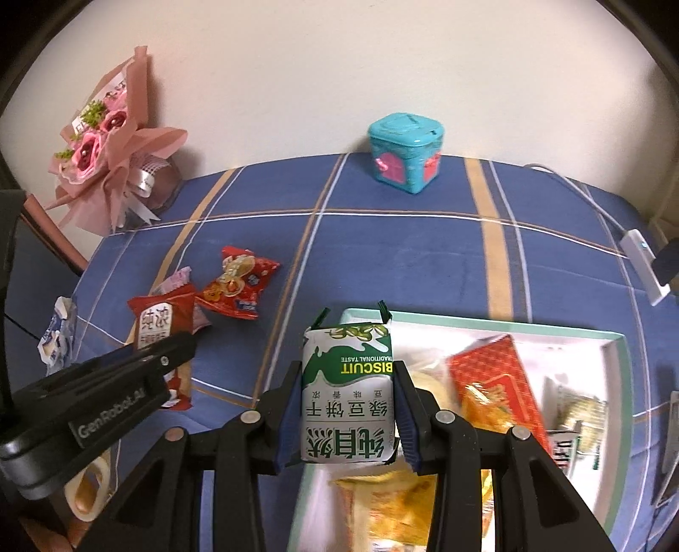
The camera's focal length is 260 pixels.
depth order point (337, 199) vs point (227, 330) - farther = point (337, 199)
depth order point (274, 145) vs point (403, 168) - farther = point (274, 145)
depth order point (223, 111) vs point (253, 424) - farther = point (223, 111)
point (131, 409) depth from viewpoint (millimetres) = 62
